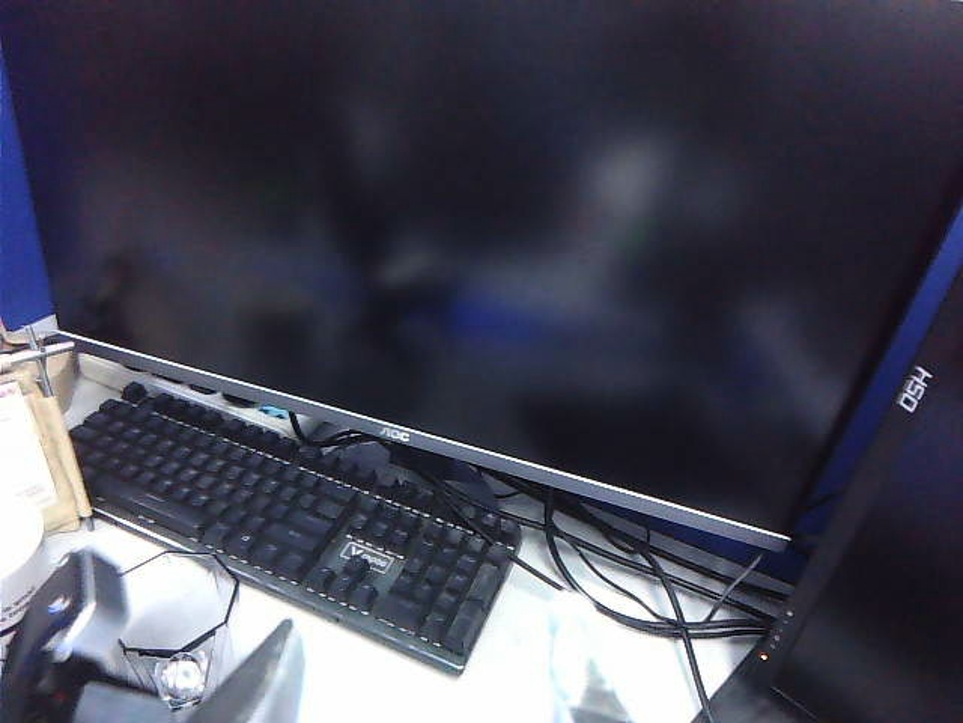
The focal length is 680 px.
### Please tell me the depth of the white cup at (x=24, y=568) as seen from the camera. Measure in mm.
427 mm

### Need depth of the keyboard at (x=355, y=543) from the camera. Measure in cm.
58.1 cm

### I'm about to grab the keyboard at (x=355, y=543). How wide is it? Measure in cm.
13.6 cm

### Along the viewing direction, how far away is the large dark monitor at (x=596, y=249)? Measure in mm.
440 mm

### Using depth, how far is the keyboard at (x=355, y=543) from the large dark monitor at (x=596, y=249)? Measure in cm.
32.3 cm

